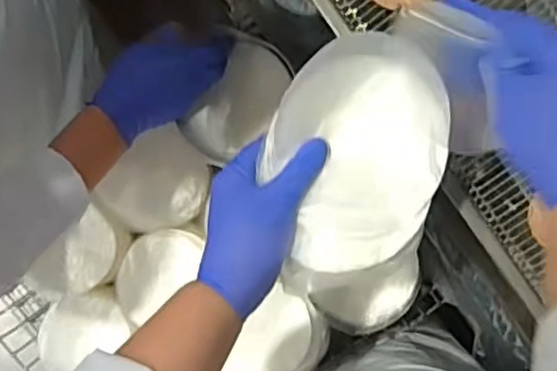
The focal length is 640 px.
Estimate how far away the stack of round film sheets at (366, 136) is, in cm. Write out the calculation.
Opposite edges: (356, 32), (356, 271)
Physical size ~ 16.7 cm
Size in the image = 271 - 32 = 239 px
Distance = focal length * physical size / size in the image = 640 * 16.7 / 239 = 44.7 cm
